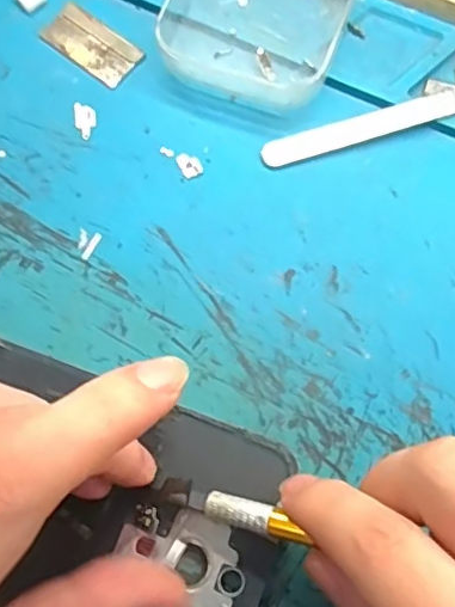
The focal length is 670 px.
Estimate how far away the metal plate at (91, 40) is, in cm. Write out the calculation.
Edge pixels: (52, 19), (130, 74)
Real span ≈ 3.6 cm
Span in the image = √((130 - 52)² + (74 - 19)²) = 95 px
Depth = focal length · real span / span in the image = 670 · 3.6 / 95 = 25.4 cm
